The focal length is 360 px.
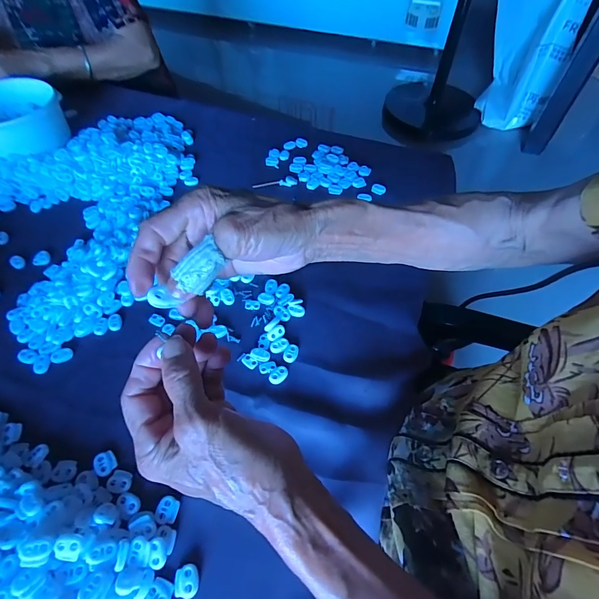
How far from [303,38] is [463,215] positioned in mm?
2116

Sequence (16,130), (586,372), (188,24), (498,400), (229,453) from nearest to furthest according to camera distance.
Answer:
(229,453) < (586,372) < (498,400) < (16,130) < (188,24)

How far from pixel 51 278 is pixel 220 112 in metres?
0.424

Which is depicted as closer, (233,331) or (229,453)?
(229,453)

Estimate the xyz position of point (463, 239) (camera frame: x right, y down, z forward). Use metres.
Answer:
(0.141, -0.051, 0.314)

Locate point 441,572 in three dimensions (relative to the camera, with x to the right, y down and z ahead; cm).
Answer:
(10.5, 20.2, 27.0)

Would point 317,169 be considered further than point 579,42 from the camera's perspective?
No

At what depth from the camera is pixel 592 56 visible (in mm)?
1231

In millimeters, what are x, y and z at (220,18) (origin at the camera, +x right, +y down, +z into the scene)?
(-429, -1535, 1991)

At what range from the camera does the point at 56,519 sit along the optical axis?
300 mm

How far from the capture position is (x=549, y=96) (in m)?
1.346

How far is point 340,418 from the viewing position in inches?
14.67

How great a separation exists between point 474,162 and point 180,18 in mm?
1717

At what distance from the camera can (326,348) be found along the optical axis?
1.413 ft

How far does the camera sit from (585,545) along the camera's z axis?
0.600 feet

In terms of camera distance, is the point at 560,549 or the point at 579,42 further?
the point at 579,42

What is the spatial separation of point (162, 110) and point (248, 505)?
73.4 cm

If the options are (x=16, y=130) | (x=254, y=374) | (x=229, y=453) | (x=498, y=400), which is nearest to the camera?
(x=229, y=453)

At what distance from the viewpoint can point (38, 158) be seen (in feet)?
1.879

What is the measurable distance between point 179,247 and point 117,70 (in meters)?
0.663

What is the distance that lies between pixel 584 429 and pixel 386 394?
192mm

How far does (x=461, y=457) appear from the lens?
0.281 meters

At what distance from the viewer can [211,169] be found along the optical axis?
0.600 m
